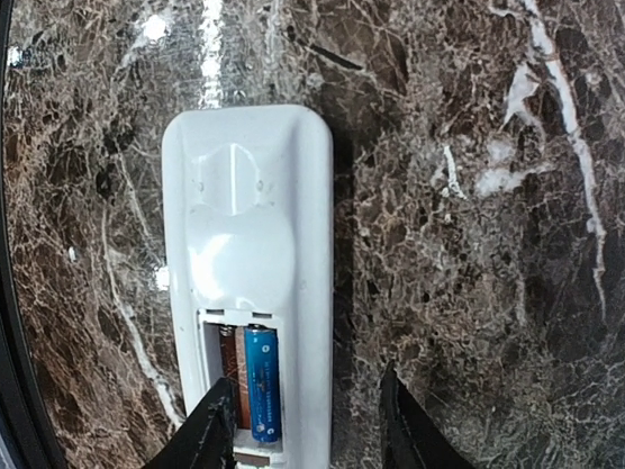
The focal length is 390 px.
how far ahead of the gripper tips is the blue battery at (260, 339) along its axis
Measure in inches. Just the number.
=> 0.5
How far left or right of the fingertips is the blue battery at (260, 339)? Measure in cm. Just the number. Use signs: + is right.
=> -1.3
